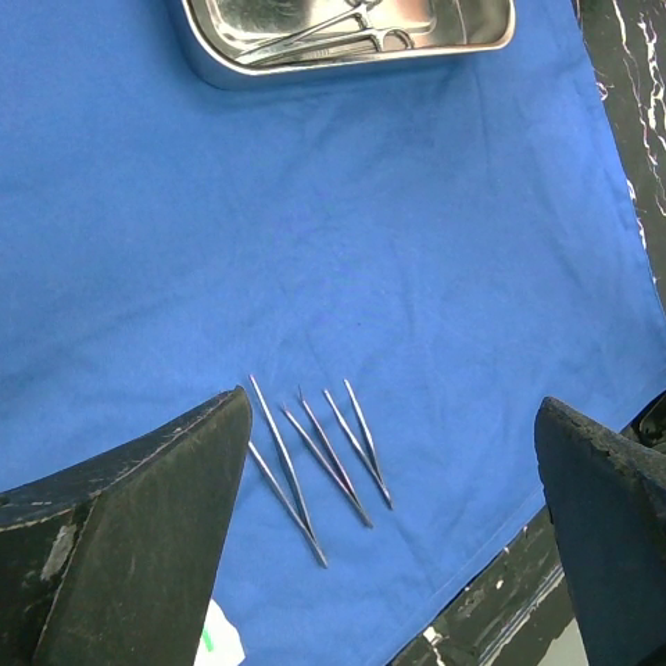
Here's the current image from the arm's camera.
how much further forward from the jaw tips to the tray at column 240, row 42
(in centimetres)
26.2
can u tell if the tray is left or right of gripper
left
